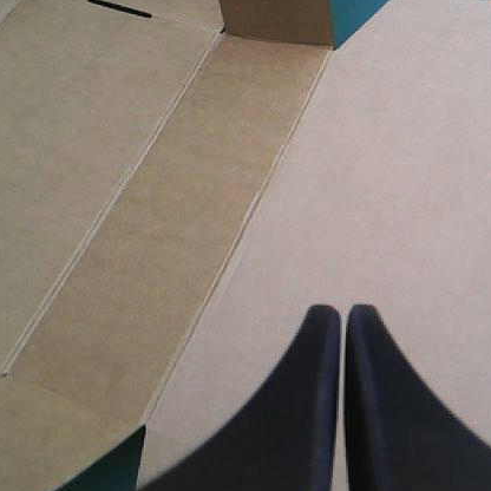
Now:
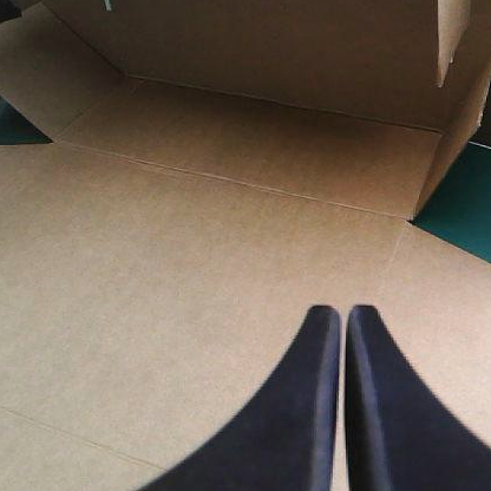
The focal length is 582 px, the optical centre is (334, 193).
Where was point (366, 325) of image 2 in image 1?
on the gripper
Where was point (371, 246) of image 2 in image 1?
hidden
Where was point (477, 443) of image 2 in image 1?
on the gripper
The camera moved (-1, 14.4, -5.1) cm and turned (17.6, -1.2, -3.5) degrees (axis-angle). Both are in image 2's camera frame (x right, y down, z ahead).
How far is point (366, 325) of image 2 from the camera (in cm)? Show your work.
In image 1: it moves with the camera, so can't triangulate
Estimated depth ~ 10.7 cm
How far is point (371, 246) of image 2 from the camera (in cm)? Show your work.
In image 1: hidden, so can't triangulate
Estimated depth ~ 35.6 cm
